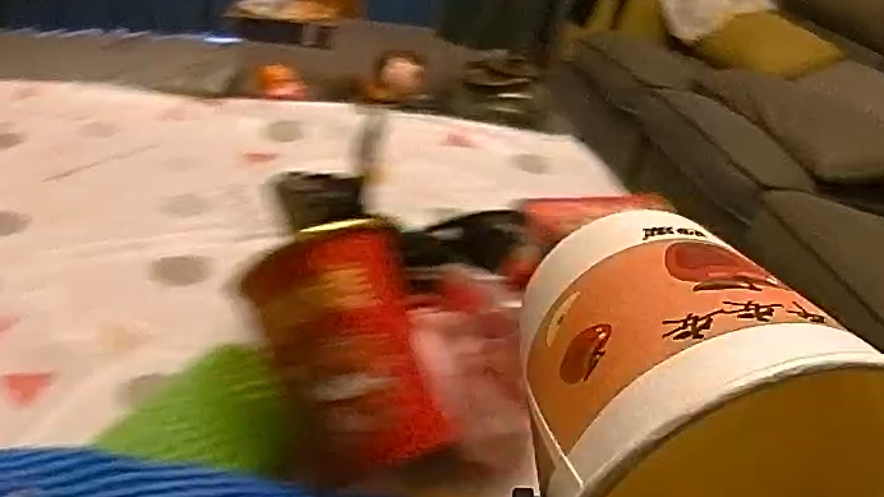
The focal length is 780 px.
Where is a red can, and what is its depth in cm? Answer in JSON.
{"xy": [330, 290], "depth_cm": 25.0}
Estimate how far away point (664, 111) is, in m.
2.055
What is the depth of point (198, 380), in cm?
27.2
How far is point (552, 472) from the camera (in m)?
0.110
